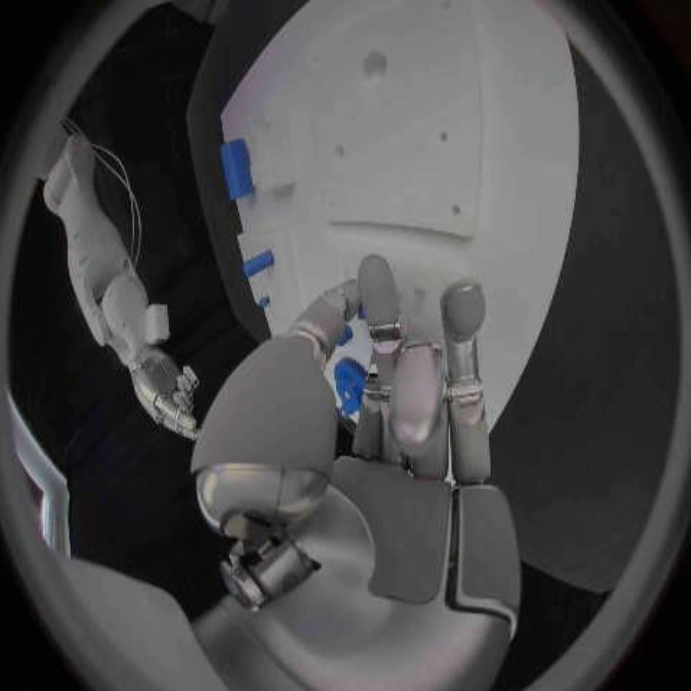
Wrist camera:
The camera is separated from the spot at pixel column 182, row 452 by 0.703 metres.
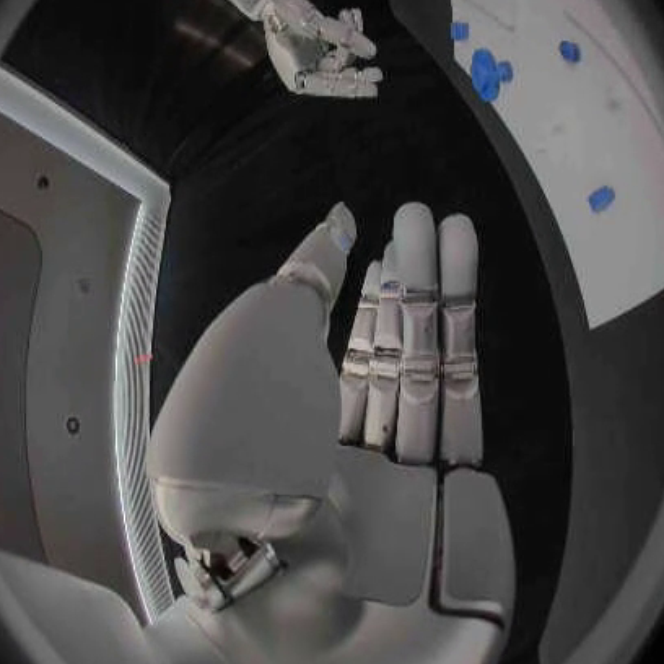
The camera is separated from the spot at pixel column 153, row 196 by 1.103 metres.
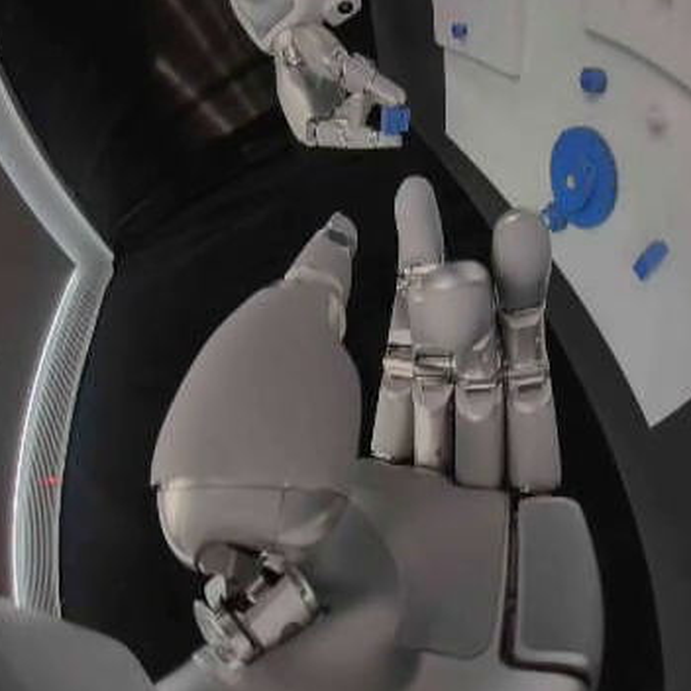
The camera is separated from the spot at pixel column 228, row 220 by 1.155 metres.
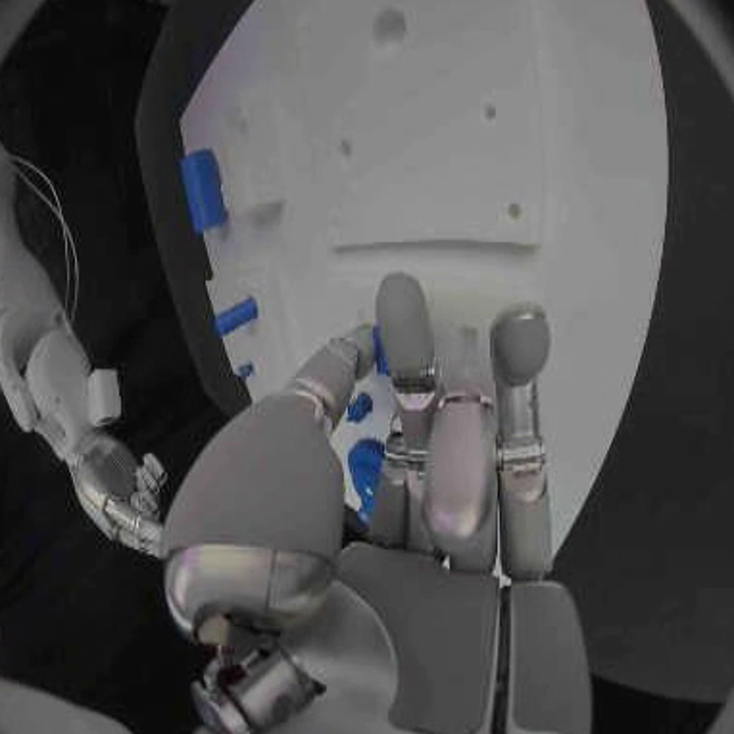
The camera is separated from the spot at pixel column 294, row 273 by 0.183 metres.
